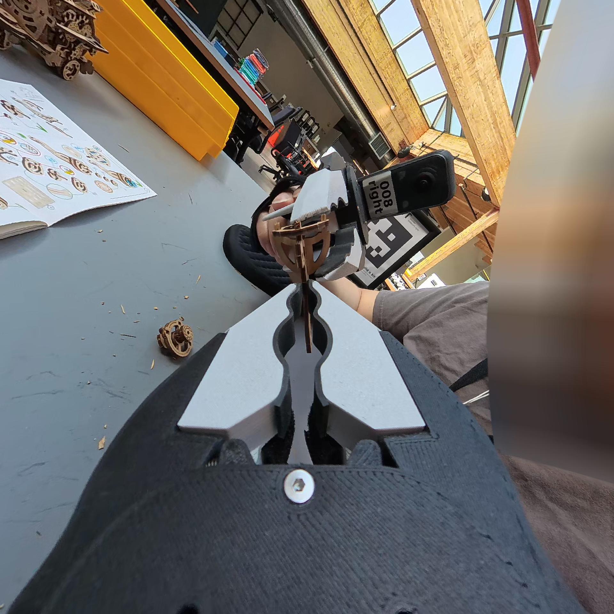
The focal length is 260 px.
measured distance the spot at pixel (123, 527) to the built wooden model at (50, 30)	47.2 centimetres
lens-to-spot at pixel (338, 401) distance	7.0 centimetres
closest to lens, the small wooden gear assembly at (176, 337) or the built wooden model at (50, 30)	The small wooden gear assembly
